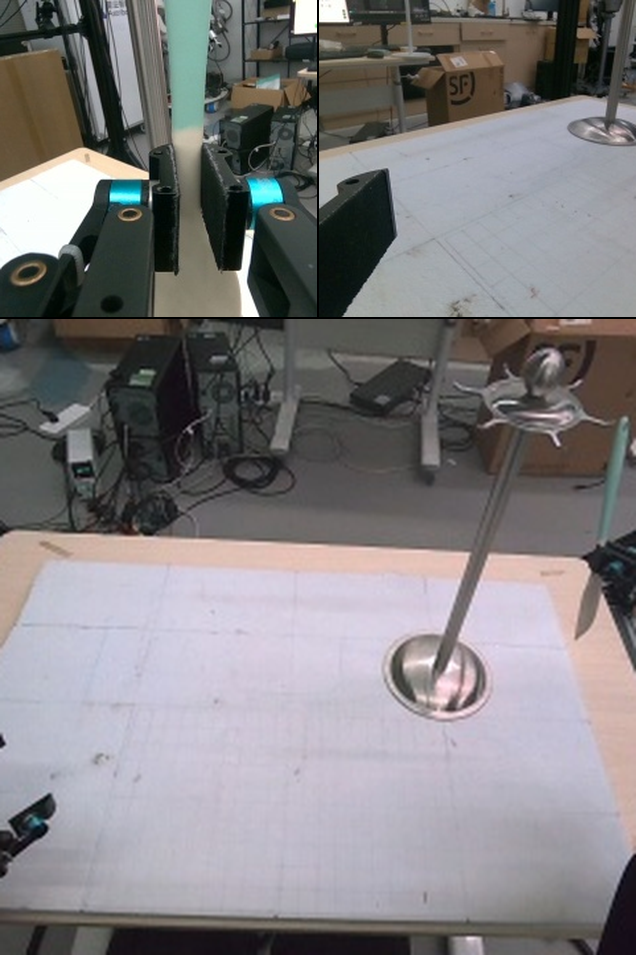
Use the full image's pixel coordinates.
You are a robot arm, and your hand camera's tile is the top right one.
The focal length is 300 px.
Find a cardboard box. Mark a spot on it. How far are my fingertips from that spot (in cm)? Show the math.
Where the fingertips would meet: at (533, 182), depth ≈ 11.2 cm
Cardboard box: at (465, 86), depth ≈ 187.4 cm
Forward = object depth - fingertip depth = 187.4 - 11.2 = 176.2 cm
Right of the fingertips ≈ -25.8 cm
Down from the fingertips ≈ -49.9 cm
Total distance = √(forward² + right² + down²) = √(176.2² + (-25.8)² + (-49.9)²) = 184.9 cm
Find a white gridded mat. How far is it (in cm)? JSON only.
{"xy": [524, 228], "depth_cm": 29.6}
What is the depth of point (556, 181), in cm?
39.0
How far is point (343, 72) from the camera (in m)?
2.075
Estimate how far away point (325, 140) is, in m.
2.162
